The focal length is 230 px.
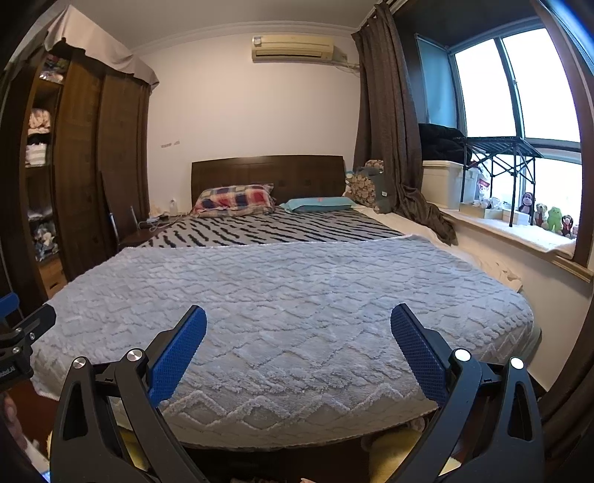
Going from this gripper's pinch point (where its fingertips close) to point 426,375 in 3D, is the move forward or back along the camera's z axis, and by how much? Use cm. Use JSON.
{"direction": "back", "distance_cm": 5.8}

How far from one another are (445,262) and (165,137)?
2.494 metres

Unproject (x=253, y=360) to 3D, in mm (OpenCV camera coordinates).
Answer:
(-70, 190, 336)

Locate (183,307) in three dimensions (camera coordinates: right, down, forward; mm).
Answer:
(-270, 151, 484)

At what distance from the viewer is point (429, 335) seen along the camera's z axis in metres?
0.081

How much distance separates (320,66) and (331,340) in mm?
2471

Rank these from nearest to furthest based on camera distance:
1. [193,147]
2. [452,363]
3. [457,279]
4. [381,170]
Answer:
[452,363], [457,279], [381,170], [193,147]

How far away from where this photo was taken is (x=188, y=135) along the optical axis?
74.96 inches

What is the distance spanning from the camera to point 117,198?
56.26 inches

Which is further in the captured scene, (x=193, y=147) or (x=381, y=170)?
(x=193, y=147)

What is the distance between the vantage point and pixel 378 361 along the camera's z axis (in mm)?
329

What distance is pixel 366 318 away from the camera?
17.24 inches

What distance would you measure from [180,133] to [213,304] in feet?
6.874

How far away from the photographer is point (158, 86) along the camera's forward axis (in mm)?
1672

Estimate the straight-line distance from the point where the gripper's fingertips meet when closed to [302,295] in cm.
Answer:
42.5

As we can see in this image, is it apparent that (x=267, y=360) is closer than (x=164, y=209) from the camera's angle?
Yes

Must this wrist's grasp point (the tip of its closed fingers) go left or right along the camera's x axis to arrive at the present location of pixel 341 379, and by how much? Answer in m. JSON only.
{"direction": "right", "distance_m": 0.068}

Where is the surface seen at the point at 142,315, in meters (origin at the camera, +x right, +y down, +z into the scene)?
(-0.361, 0.165, 0.428)

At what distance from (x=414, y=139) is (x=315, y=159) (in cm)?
98.7

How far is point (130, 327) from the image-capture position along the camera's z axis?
1.228 ft

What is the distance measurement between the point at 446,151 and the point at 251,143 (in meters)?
1.683

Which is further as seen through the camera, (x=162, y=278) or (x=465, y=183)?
(x=465, y=183)

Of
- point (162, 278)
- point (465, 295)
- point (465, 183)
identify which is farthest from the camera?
point (465, 183)

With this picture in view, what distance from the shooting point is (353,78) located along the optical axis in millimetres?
1883

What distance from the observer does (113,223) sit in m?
1.308

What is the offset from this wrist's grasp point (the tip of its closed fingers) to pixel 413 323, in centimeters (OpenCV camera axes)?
(5.3, 0.0, -3.7)

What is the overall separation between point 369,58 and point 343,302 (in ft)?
7.308
